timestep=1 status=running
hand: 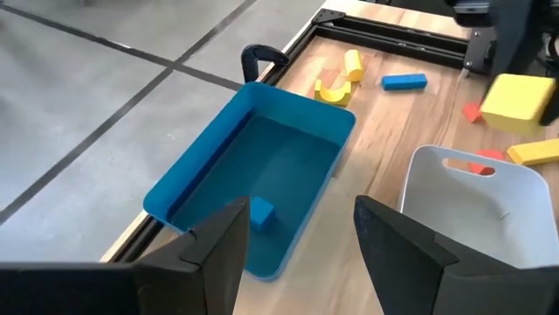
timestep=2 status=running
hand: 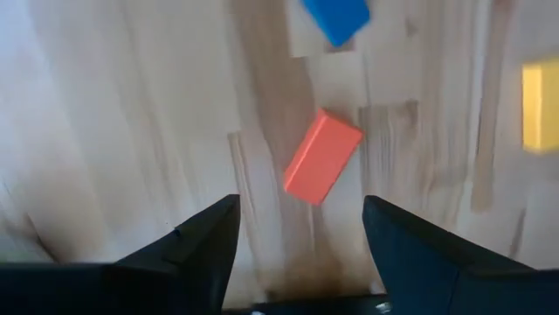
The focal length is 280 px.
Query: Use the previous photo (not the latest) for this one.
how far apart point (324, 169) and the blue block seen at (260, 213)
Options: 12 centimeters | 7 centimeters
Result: 12 centimeters
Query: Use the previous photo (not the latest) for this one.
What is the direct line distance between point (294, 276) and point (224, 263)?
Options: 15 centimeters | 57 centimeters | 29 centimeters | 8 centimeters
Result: 29 centimeters
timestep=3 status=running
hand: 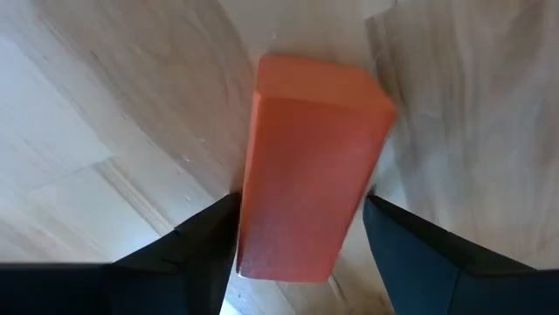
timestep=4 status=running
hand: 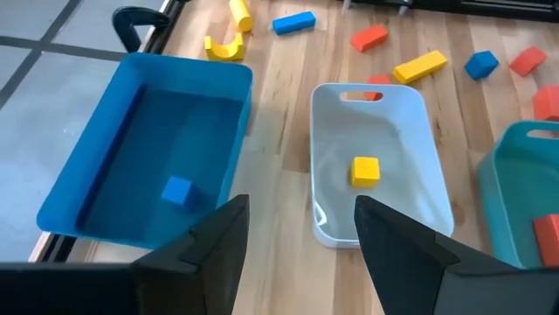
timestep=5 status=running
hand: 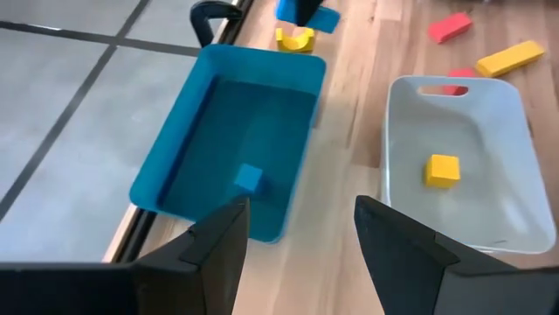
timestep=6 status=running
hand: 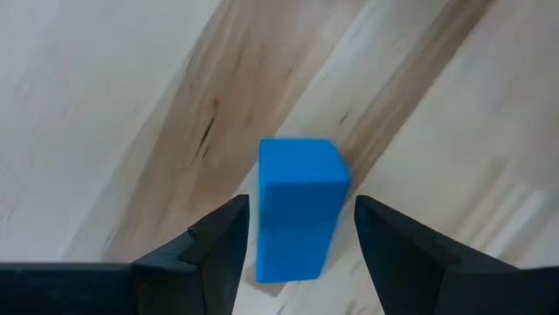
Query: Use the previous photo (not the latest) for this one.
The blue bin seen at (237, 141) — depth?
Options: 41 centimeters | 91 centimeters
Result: 41 centimeters
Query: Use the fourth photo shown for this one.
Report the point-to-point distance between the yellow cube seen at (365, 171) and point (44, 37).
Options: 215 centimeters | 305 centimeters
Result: 215 centimeters
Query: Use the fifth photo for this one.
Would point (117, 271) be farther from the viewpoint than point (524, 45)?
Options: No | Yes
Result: No
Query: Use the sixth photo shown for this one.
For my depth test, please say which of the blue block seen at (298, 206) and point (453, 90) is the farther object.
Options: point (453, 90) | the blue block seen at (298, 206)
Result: point (453, 90)
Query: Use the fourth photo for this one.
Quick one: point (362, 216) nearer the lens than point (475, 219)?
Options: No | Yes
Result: Yes
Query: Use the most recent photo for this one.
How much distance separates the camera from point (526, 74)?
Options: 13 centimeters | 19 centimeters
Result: 13 centimeters
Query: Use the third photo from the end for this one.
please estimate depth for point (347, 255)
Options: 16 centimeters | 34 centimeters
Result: 34 centimeters
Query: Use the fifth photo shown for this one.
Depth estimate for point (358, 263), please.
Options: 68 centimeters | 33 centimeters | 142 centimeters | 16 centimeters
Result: 33 centimeters
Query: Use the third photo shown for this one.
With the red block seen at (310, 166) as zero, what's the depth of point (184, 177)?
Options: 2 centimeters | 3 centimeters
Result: 3 centimeters
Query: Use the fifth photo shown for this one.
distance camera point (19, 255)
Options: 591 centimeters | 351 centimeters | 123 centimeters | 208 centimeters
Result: 123 centimeters
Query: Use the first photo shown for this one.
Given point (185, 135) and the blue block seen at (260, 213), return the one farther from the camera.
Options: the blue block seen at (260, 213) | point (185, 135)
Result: point (185, 135)
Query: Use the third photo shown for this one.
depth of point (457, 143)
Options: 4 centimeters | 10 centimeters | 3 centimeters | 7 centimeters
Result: 10 centimeters
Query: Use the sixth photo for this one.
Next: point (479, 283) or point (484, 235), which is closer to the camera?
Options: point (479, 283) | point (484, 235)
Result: point (479, 283)
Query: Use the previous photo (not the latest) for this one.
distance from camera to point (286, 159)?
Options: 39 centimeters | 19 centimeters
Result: 39 centimeters
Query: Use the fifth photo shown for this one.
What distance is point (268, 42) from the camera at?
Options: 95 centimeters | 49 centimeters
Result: 49 centimeters
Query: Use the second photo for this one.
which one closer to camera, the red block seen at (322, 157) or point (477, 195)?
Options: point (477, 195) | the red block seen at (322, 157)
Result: the red block seen at (322, 157)
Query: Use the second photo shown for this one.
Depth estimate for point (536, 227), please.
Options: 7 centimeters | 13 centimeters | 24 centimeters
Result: 24 centimeters
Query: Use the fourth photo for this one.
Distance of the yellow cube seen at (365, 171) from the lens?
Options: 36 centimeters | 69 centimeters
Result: 36 centimeters
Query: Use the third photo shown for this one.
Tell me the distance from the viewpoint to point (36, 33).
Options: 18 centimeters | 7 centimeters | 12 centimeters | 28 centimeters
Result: 7 centimeters
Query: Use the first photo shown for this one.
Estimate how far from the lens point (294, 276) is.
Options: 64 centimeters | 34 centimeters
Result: 34 centimeters
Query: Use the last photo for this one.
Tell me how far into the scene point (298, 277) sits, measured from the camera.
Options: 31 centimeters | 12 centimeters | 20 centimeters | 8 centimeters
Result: 12 centimeters
